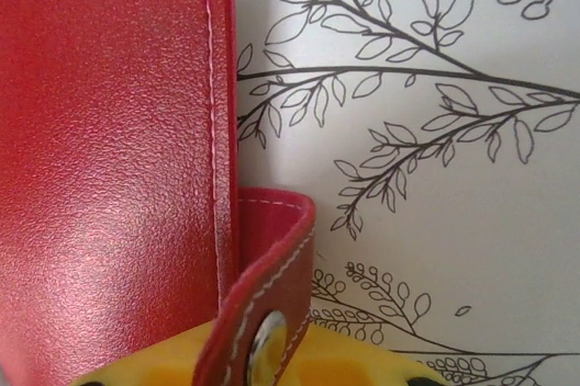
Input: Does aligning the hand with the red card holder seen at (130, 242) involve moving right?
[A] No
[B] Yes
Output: A
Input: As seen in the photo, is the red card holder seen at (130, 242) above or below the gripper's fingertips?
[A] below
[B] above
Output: B
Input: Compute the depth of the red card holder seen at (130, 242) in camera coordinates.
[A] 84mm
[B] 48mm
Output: A
